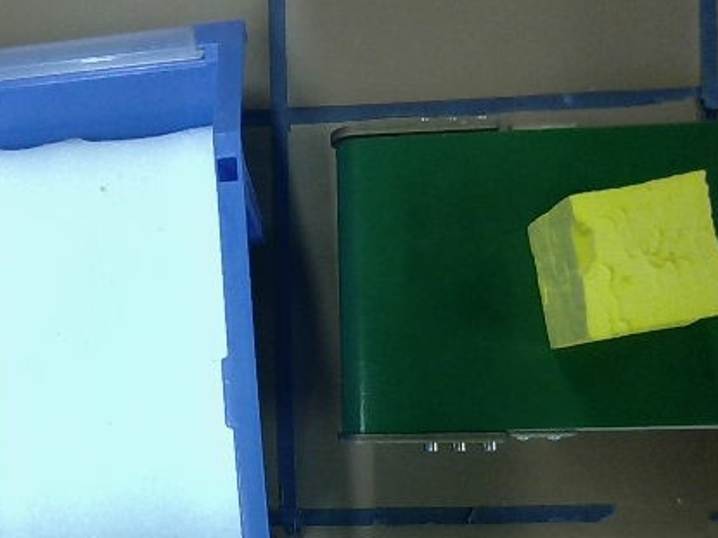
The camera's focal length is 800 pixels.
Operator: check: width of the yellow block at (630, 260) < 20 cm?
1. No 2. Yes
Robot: 2.
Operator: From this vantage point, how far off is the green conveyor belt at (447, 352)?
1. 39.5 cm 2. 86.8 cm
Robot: 1.
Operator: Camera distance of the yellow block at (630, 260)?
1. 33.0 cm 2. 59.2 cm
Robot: 1.
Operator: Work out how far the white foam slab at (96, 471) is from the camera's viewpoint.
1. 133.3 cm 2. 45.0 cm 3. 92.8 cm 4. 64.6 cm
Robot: 2.
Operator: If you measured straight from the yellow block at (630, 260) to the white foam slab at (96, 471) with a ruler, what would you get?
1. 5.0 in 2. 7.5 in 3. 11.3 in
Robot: 3.
